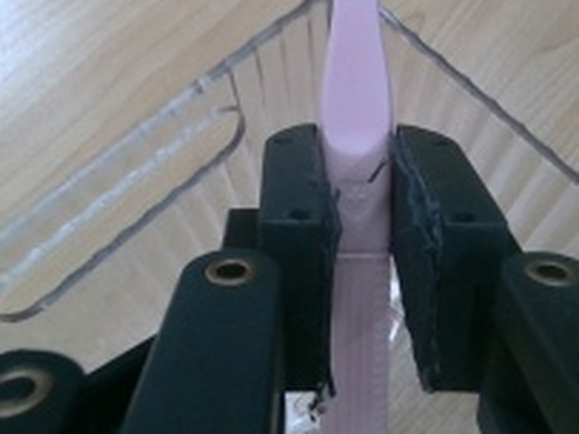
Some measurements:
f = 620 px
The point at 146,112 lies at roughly 9.6 inches from the camera.
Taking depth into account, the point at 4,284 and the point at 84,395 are 6.6 inches apart.
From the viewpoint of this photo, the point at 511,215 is 8.4 inches away.
